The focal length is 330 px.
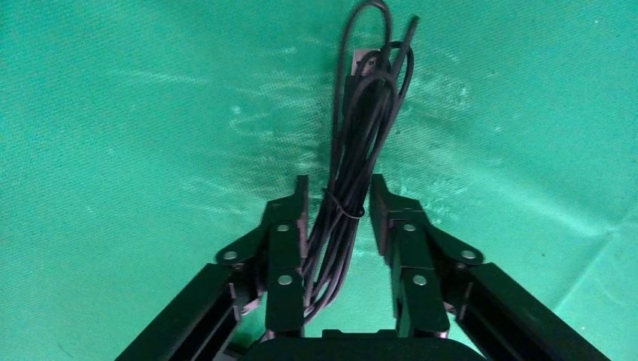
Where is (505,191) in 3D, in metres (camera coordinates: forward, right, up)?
(0.187, 0.106, -0.004)

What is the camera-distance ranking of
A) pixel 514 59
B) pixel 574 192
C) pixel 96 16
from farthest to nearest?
pixel 574 192 → pixel 514 59 → pixel 96 16

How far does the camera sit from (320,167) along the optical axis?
168 mm

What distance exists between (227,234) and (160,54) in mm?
91

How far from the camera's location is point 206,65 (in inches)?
5.70

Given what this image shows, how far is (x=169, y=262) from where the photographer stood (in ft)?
0.576

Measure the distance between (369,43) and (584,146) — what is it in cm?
13.8

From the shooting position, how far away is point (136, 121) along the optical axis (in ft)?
0.489

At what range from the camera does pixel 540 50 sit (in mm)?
161

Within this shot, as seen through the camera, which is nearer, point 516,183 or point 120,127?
point 120,127

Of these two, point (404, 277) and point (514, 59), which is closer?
point (404, 277)

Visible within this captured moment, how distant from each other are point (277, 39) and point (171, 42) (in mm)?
45

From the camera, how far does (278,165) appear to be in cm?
16.5

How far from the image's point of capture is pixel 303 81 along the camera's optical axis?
0.153m

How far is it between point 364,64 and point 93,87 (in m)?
0.120

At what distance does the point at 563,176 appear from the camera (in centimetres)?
18.9

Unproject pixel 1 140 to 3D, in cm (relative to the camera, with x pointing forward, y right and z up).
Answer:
(14.4, -14.2, 1.9)
